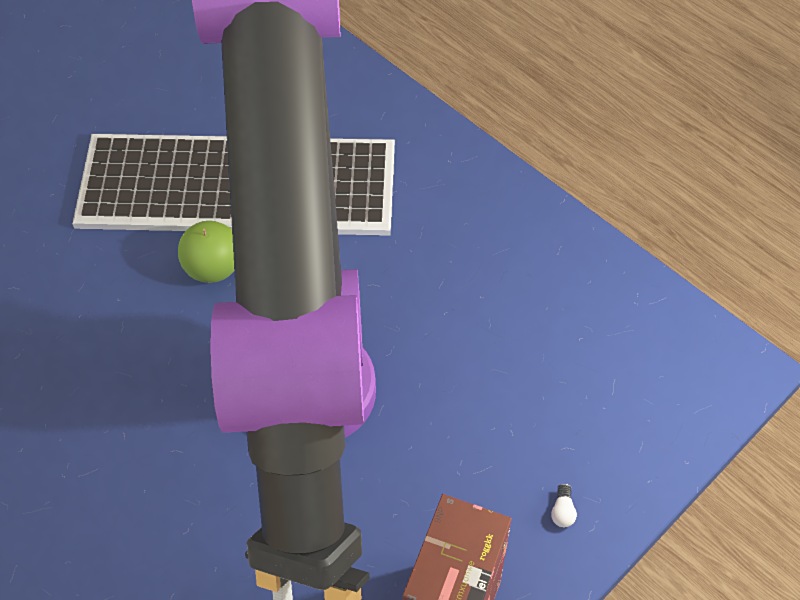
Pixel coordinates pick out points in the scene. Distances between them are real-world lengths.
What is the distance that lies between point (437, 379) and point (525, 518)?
0.176 m

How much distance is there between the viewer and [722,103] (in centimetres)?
244.1

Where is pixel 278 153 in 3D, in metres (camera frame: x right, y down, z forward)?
(-0.083, -0.100, 0.832)

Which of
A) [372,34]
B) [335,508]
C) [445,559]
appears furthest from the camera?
[372,34]

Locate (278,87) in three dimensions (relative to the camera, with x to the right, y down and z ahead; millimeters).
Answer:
(-83, -145, 834)

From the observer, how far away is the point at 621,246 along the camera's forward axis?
1.365 m

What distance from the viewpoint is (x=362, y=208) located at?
1.380m

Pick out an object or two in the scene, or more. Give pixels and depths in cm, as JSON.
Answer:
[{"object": "bulb", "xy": [563, 507], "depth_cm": 117.7}]

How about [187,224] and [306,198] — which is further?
[187,224]

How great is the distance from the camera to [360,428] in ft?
4.101

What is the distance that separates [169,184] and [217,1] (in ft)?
1.931

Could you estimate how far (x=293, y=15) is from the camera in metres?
0.841

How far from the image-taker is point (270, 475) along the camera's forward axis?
0.868 metres

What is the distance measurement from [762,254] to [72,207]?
134.2 centimetres

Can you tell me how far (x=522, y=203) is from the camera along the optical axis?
1398mm

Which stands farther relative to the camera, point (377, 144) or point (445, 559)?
point (377, 144)

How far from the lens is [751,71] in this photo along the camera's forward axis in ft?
8.154

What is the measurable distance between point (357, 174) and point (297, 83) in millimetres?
563
